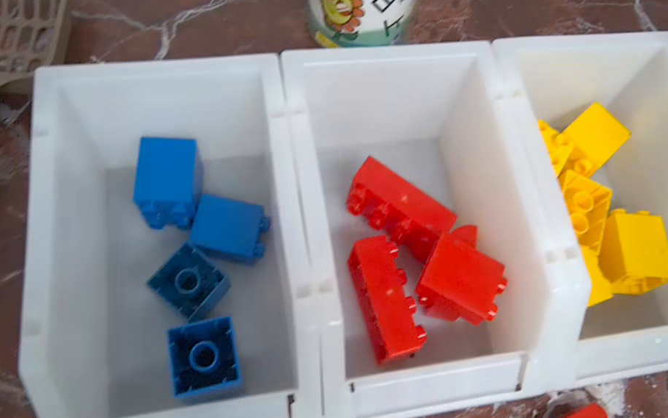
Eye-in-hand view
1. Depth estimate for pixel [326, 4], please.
0.346 meters
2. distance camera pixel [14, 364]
0.266 meters
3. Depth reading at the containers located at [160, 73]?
0.258 meters
